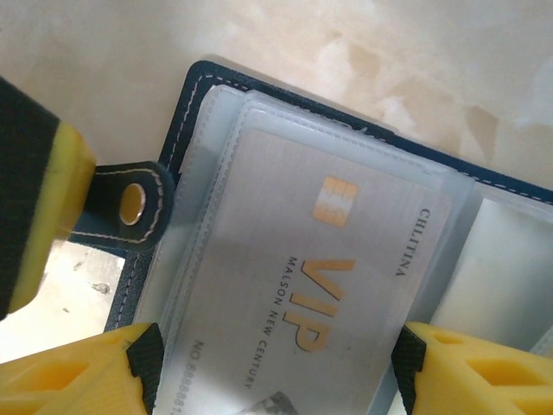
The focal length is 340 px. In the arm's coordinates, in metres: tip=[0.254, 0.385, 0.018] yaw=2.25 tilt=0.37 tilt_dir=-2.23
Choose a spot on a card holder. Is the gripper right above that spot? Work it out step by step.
Card holder: at (262, 125)
Going straight down, the gripper lands at: (278, 339)
Error right in the picture ≈ -0.003 m
Error up in the picture ≈ 0.057 m
Picture right, in the arm's axes = (cos(yaw), sin(yaw)) = (cos(2.25), sin(2.25)) = (-0.628, 0.778)
Picture up, in the arm's axes = (-sin(yaw), cos(yaw)) = (-0.778, -0.628)
Move = error right × picture right + error up × picture up = -0.003 × (-0.628, 0.778) + 0.057 × (-0.778, -0.628) = (-0.042, -0.038) m
Target = tip + move = (0.254, 0.385) + (-0.042, -0.038) = (0.212, 0.347) m
Distance to move = √((-0.042)² + (-0.038)²) = 0.057 m
Lined up (within 0.02 m)? 0.057 ≥ 0.02, so no
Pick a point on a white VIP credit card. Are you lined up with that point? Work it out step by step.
White VIP credit card: at (315, 252)
Going straight down, the gripper lands at: (278, 339)
Error right in the picture ≈ 0.010 m
Error up in the picture ≈ 0.025 m
Picture right, in the arm's axes = (cos(yaw), sin(yaw)) = (cos(2.25), sin(2.25)) = (-0.628, 0.778)
Picture up, in the arm's axes = (-sin(yaw), cos(yaw)) = (-0.778, -0.628)
Move = error right × picture right + error up × picture up = 0.010 × (-0.628, 0.778) + 0.025 × (-0.778, -0.628) = (-0.026, -0.008) m
Target = tip + move = (0.254, 0.385) + (-0.026, -0.008) = (0.228, 0.377) m
Distance to move = √((-0.026)² + (-0.008)²) = 0.027 m
Lined up (within 0.02 m)? 0.027 ≥ 0.02, so no
